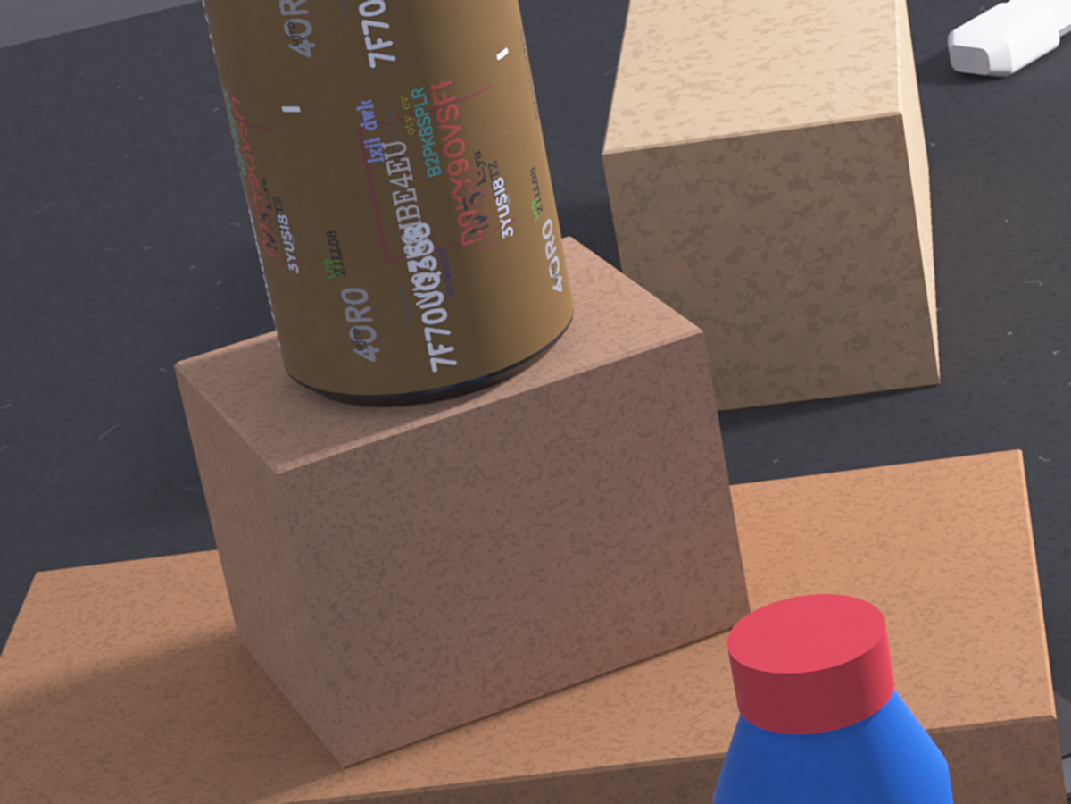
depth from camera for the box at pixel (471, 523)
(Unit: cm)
75.9 centimeters
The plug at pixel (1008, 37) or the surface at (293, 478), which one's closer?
the surface at (293, 478)
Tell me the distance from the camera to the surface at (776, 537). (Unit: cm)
83.2 centimeters
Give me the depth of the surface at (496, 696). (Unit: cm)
77.5 centimeters
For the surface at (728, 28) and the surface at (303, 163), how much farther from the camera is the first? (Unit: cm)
32.5 centimeters
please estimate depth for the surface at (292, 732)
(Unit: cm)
78.6 centimeters
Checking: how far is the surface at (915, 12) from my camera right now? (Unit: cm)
130.0 centimeters
